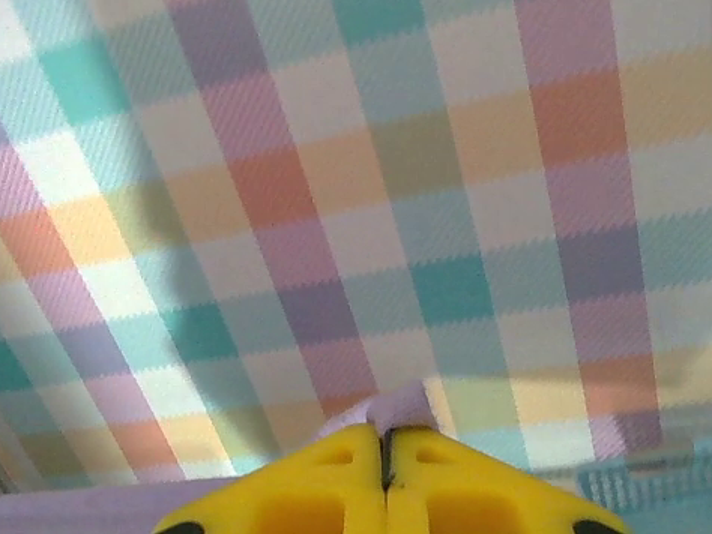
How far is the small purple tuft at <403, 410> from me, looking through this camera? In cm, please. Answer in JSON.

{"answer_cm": 9.1}

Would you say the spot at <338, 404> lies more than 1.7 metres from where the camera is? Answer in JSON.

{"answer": false}

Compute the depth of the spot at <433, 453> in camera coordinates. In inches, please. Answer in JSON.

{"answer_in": 3.2}

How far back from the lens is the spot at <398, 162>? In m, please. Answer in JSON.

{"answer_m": 0.655}

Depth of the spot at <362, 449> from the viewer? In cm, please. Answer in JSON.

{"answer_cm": 8.3}

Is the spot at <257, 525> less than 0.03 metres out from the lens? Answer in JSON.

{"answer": false}

